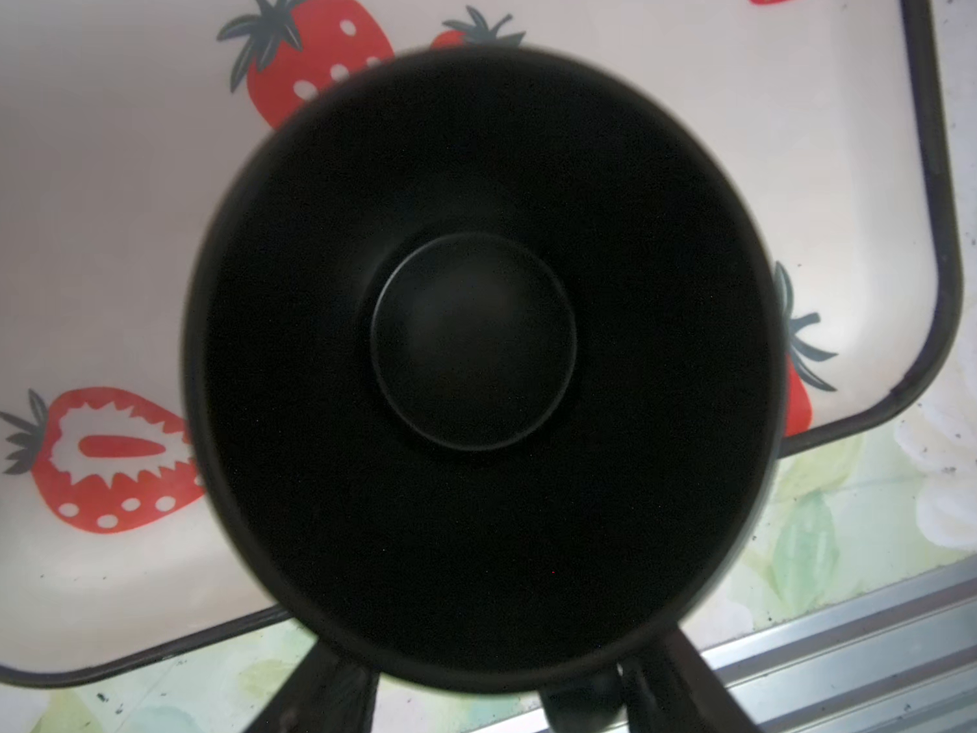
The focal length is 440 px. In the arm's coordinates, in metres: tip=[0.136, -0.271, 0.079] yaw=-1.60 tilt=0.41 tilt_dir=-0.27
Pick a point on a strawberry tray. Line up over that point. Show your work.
Strawberry tray: at (935, 185)
Going straight down, the gripper lands at: (479, 494)
Offset right in the picture ≈ 0.158 m
Offset up in the picture ≈ 0.103 m
Picture right, in the arm's axes = (cos(yaw), sin(yaw)) = (cos(-1.60), sin(-1.60)) = (-0.029, -1.000)
Picture up, in the arm's axes = (-sin(yaw), cos(yaw)) = (1.000, -0.029)
Move = offset right · picture right + offset up · picture up = 0.158 · (-0.029, -1.000) + 0.103 · (1.000, -0.029) = (0.098, -0.161) m
New position = tip + move = (0.136, -0.271) + (0.098, -0.161) = (0.234, -0.432) m
Length of the move = √(0.098² + (-0.161)²) = 0.188 m
Lined up before the move (within 0.02 m)? 0.188 ≥ 0.02, so no
